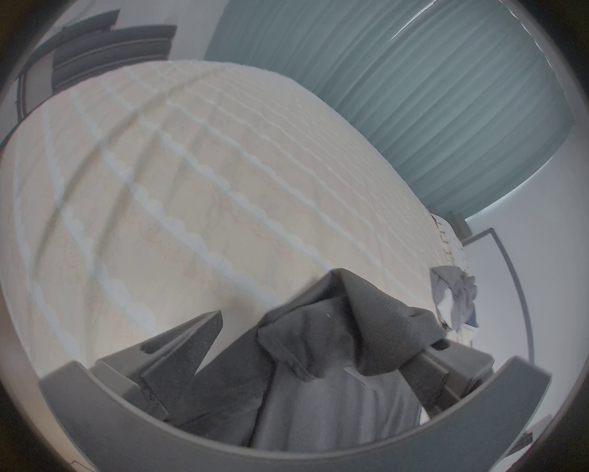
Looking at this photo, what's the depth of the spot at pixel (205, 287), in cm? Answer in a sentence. Seen from the camera, the spot at pixel (205, 287) lies at a depth of 12.2cm.
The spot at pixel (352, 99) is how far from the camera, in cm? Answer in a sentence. The spot at pixel (352, 99) lies at roughly 100.1cm from the camera.
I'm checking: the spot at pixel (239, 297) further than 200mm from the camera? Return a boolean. false
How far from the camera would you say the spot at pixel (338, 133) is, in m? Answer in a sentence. From the viewpoint of this photo, the spot at pixel (338, 133) is 0.571m away.
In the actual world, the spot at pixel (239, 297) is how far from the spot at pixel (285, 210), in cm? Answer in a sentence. The real-world distance between the spot at pixel (239, 297) and the spot at pixel (285, 210) is approximately 12.4cm.
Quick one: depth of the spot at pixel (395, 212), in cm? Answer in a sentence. The spot at pixel (395, 212) appears at a camera distance of 47.3cm.
